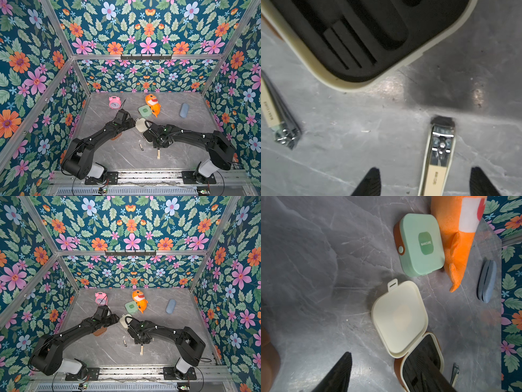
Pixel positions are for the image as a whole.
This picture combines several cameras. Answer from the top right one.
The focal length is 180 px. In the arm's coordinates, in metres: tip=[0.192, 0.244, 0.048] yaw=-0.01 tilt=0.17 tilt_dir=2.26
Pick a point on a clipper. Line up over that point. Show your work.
Clipper: at (441, 141)
Going straight down, the gripper lands at: (422, 130)
Offset right in the image ≈ 0.014 m
Offset up in the image ≈ 0.000 m
Image right, in the arm's axes = (cos(yaw), sin(yaw)) = (cos(-0.01), sin(-0.01)) = (1.000, -0.010)
Image up, in the arm's axes = (-sin(yaw), cos(yaw)) = (0.010, 1.000)
Move = offset right * image right + offset up * image up = 0.014 * (1.000, -0.010) + 0.000 * (0.010, 1.000) = (0.014, 0.000) m
New position = tip + move = (0.192, 0.244) + (0.014, 0.000) = (0.206, 0.244) m
Distance to move = sqrt(0.014^2 + 0.000^2) = 0.014 m
Lined up before moving (within 0.02 m)? 0.014 < 0.02, so yes
